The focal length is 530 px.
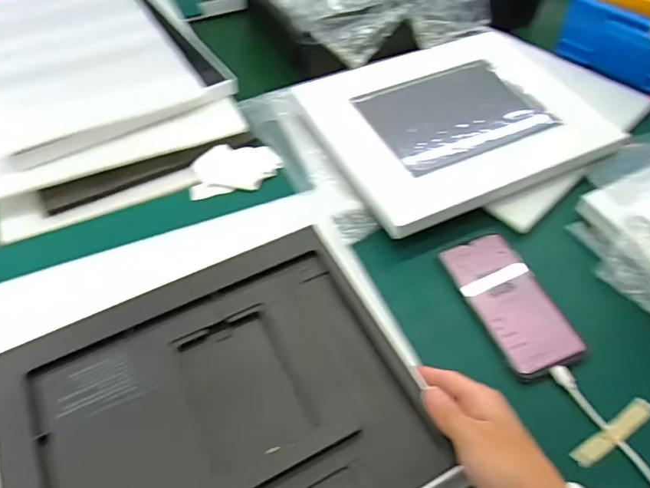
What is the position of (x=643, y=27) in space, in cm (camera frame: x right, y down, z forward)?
(39.4, -26.8, 64.4)

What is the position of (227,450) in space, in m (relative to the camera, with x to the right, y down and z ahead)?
(-0.070, 0.149, 0.385)

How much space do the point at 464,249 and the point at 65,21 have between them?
1.879ft

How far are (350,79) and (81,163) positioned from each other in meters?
0.32

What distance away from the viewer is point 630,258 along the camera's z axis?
49.7 cm

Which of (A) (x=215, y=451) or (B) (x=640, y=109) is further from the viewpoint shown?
(B) (x=640, y=109)

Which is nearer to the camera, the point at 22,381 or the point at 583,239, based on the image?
the point at 22,381

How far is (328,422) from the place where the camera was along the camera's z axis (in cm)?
39.2

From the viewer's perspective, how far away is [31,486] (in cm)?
37.1

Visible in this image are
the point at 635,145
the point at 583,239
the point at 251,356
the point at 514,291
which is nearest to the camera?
the point at 251,356

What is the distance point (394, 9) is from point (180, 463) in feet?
1.94

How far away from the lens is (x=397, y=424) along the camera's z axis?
0.39 meters

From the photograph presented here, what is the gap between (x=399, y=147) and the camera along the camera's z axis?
58.6 cm

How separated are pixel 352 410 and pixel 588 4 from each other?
2.060 feet

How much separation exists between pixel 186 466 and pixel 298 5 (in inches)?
22.23

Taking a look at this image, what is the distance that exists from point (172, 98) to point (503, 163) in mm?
370

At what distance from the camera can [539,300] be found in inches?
18.86

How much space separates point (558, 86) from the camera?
67.3 cm

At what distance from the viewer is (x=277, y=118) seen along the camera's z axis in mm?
643

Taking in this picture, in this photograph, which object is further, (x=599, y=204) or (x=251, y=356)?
(x=599, y=204)

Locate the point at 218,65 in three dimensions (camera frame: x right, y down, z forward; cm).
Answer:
(-12.9, -21.5, 64.2)

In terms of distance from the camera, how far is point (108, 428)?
394 millimetres

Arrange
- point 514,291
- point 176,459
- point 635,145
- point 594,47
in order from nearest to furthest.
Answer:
point 176,459 → point 514,291 → point 635,145 → point 594,47
